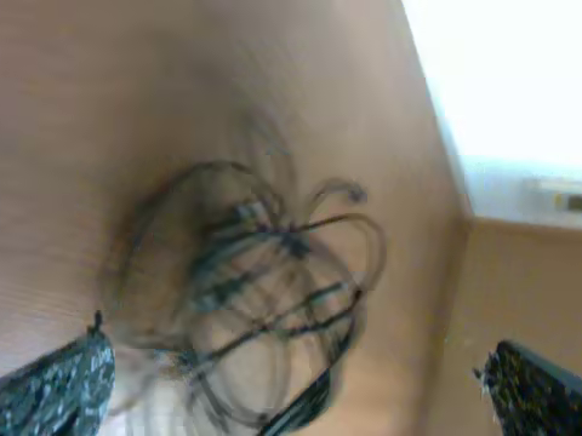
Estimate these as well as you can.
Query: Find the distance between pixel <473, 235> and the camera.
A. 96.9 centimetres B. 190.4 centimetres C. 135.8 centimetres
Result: A.
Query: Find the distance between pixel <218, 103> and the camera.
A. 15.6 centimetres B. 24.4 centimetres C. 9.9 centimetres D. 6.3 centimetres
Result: B.
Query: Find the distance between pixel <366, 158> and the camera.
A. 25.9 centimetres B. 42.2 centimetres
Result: B.
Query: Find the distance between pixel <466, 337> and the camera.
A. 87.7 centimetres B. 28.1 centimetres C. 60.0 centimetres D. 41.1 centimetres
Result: A.
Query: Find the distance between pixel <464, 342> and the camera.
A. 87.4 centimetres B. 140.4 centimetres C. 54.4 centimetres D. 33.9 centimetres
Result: A.
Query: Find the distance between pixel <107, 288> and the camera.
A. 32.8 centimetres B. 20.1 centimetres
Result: B.
